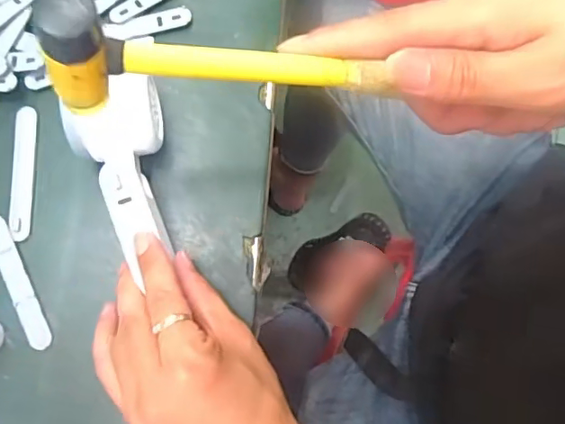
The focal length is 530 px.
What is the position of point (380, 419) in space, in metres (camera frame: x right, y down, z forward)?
(0.084, 0.180, 0.466)

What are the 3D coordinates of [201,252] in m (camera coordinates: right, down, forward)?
(-0.054, 0.027, 0.356)

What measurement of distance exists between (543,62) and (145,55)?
0.535 feet

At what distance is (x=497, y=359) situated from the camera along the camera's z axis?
14.68 inches

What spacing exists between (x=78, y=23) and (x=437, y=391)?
36.0cm

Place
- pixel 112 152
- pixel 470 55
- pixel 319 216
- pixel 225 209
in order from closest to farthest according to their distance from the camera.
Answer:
pixel 470 55, pixel 112 152, pixel 225 209, pixel 319 216

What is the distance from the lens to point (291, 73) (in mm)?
237

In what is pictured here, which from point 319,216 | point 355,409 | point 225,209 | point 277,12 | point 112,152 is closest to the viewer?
point 112,152

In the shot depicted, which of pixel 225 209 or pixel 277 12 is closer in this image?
pixel 225 209

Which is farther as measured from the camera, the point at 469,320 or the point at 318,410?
the point at 318,410

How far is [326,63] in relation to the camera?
0.238m

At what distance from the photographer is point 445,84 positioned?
235 millimetres

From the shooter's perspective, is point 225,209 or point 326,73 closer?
point 326,73

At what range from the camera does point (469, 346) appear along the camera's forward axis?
408 millimetres

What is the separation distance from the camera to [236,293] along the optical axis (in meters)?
0.352

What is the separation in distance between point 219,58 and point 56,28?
0.067 meters

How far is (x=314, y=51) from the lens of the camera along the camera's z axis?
23.6 cm

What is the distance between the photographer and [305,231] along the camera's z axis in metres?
1.099

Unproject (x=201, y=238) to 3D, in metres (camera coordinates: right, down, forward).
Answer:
(-0.054, 0.018, 0.358)

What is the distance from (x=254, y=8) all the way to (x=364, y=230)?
575 millimetres

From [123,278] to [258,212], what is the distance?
102mm

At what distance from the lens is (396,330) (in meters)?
0.499

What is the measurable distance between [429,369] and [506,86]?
277mm
